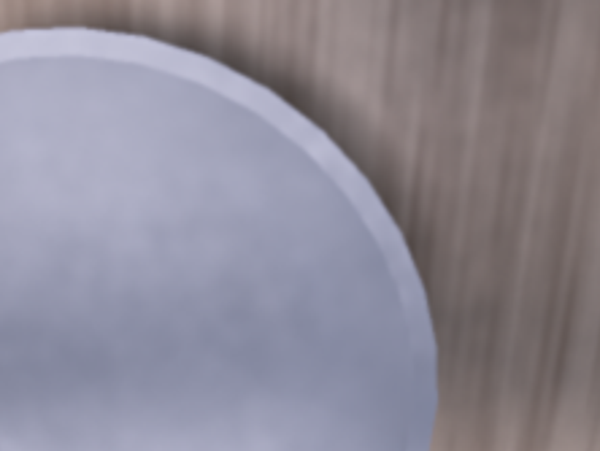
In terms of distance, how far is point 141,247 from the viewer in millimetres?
124

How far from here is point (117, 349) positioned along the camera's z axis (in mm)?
128

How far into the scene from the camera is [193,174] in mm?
120

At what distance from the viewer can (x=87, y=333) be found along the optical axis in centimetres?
12.8

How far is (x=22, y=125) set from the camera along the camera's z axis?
0.12m

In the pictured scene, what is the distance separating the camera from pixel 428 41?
0.382 feet

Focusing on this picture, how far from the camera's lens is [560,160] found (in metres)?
0.12

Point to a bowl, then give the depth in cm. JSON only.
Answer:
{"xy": [101, 344], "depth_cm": 12.8}
